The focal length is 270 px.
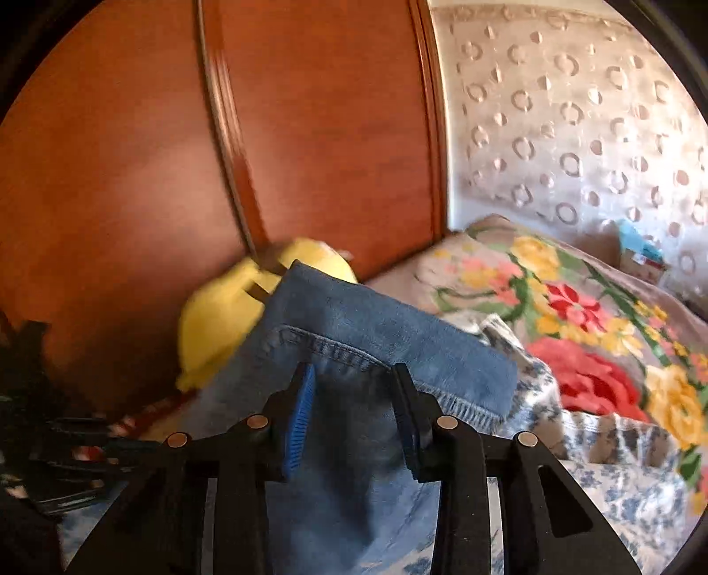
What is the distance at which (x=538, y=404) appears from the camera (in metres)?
0.44

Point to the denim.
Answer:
(354, 442)

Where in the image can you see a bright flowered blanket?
(575, 310)

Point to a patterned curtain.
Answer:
(575, 133)

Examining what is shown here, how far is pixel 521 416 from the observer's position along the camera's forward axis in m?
0.43
